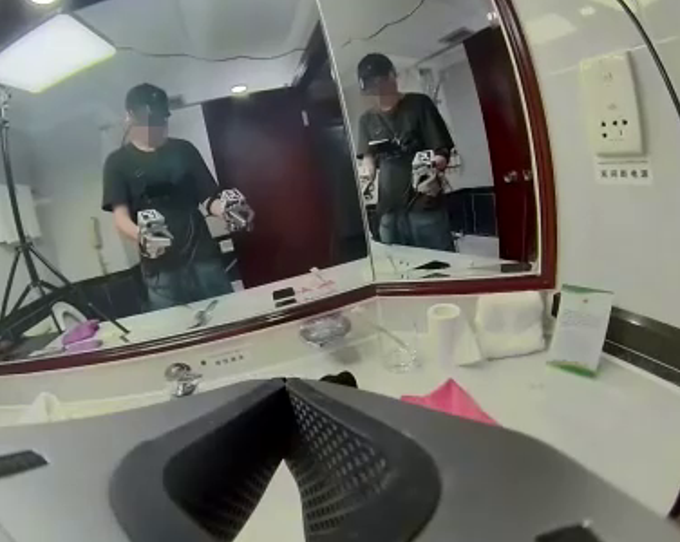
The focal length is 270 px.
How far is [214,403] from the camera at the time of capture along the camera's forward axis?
86mm

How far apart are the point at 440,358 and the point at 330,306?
0.824 ft

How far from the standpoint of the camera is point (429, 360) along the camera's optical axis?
0.549 metres

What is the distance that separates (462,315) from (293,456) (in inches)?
18.75

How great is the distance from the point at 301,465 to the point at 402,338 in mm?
491

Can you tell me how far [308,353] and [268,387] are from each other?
0.539 metres

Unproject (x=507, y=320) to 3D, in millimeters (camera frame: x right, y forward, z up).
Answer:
(333, 519, -103)

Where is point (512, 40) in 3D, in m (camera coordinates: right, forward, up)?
(0.344, 0.372, 0.407)

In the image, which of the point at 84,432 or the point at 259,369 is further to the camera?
the point at 259,369

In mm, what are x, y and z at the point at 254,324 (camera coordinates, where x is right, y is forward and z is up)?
(-180, 561, -117)

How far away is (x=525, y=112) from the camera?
0.423m

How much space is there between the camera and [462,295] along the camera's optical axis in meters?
0.572

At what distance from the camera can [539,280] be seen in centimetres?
51.3

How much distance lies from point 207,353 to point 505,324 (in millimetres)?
616

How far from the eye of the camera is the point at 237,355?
0.564m

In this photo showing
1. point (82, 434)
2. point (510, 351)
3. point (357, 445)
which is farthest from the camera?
point (510, 351)

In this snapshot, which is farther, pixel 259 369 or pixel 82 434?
pixel 259 369

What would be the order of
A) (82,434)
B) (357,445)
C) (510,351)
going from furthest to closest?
1. (510,351)
2. (357,445)
3. (82,434)

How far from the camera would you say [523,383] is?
43.6 cm

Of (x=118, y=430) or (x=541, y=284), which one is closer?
(x=118, y=430)

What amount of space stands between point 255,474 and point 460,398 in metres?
0.424

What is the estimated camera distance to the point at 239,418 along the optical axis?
0.258 feet

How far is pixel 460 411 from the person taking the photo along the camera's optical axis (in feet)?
1.313
